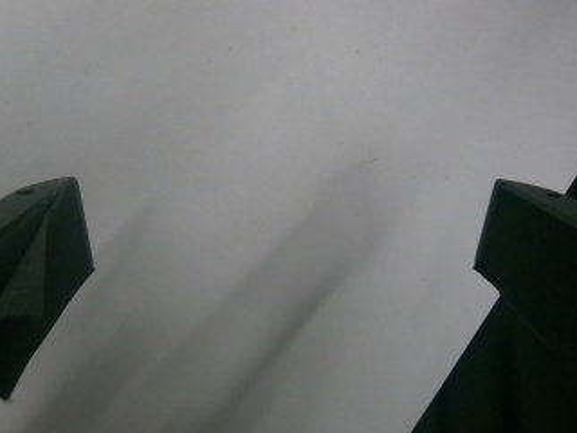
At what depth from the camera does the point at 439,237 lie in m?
0.146

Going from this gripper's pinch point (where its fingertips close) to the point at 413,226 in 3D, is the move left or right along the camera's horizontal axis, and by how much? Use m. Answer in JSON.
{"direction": "right", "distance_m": 0.046}

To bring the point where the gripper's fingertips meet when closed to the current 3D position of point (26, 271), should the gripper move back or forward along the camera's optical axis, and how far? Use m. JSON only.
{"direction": "back", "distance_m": 0.046}

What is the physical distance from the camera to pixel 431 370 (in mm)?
141

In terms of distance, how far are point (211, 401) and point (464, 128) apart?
0.132 metres

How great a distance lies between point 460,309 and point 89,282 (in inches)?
4.97

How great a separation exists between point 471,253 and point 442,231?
0.015m

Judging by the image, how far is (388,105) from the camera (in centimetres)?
14.3

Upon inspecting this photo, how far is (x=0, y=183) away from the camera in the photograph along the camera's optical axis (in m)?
0.100

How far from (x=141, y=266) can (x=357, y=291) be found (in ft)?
0.231

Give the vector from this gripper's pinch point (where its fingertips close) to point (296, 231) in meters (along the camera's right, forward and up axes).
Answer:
(0.004, 0.020, -0.010)

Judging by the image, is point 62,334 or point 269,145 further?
point 269,145

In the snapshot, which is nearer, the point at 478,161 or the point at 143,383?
the point at 143,383

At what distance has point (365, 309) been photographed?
0.134 m

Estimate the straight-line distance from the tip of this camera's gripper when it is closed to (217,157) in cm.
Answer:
2.8

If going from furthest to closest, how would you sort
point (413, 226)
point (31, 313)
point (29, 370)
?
point (413, 226) → point (29, 370) → point (31, 313)

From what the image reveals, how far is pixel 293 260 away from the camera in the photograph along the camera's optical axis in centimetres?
12.7

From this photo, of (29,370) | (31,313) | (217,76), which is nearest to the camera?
(31,313)

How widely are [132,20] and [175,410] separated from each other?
0.382ft

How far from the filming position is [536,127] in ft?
0.545

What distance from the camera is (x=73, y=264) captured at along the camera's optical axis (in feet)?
0.246

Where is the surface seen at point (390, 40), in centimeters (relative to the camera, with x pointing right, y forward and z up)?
(3.7, 14.6, 6.5)

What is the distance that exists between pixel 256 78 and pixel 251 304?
0.237 feet

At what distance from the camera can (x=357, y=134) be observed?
0.138 meters

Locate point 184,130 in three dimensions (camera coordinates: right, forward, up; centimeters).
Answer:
(-3.2, 11.8, 2.6)

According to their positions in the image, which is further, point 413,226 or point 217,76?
point 413,226

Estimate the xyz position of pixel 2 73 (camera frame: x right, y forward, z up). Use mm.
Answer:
(-78, 102, 39)
